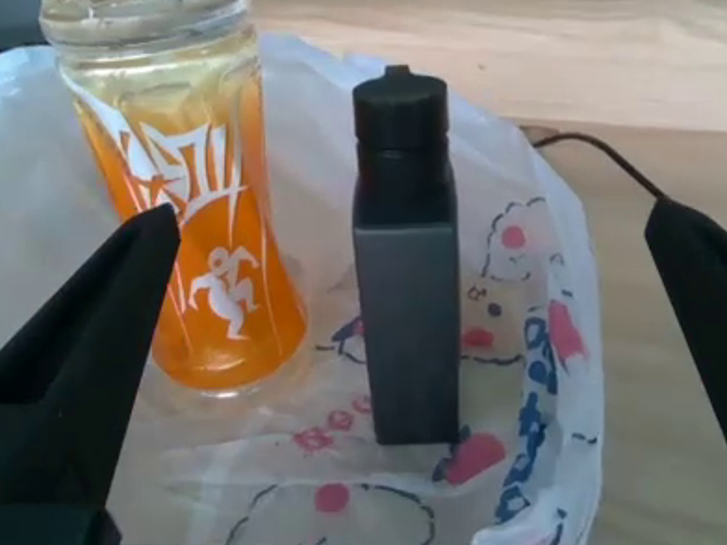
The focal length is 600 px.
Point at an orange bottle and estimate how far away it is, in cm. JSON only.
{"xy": [149, 32], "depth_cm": 17.9}
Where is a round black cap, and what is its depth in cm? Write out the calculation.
Position in the image: (401, 99)
Edge pixels: (355, 107), (446, 107)
Size in pixels = 446 − 355 = 91 px
Real size ≈ 3.0 cm
Depth = focal length × real size / size in pixels = 600 × 3.0 / 91 = 19.8 cm
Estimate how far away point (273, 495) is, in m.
0.23
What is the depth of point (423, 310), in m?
0.21
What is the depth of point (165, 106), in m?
0.19
